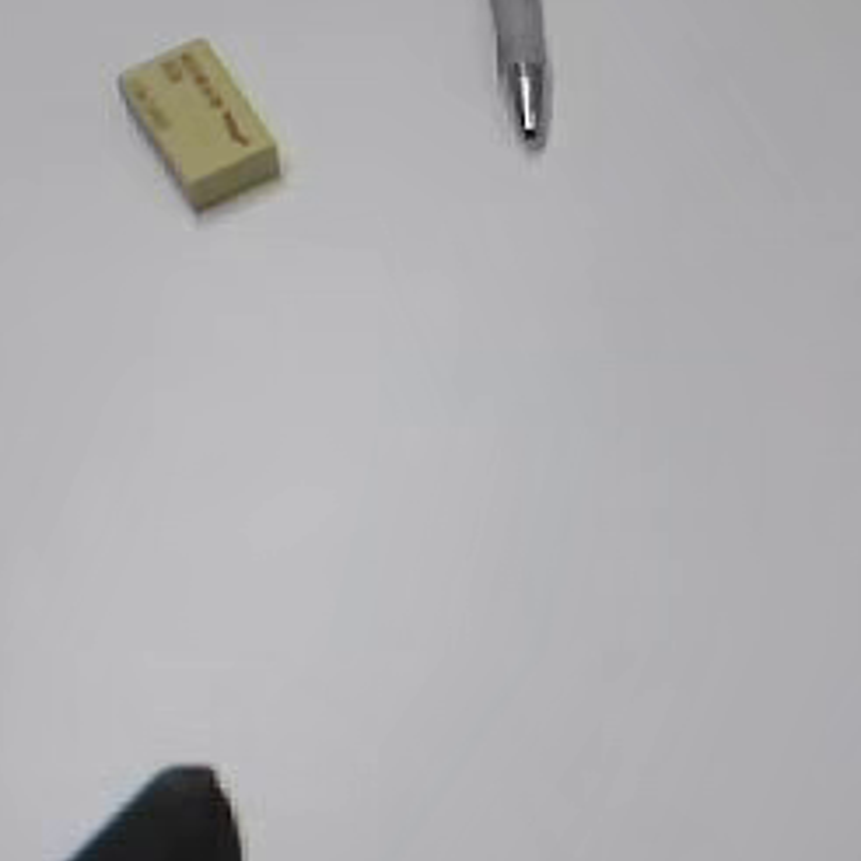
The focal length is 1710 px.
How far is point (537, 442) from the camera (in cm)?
35.0
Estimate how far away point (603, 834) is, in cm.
32.0
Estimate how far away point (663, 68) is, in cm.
38.7
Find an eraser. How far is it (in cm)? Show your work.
Pixel: (187, 103)
Endpoints: (161, 58), (244, 192)
Span in the image = sqrt((244 - 161)^2 + (192 - 58)^2) = 158 px
Real span ≈ 3.4 cm
Depth = focal length * real span / span in the image = 1710 * 3.4 / 158 = 36.8 cm
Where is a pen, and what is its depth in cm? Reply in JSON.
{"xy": [512, 33], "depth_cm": 37.6}
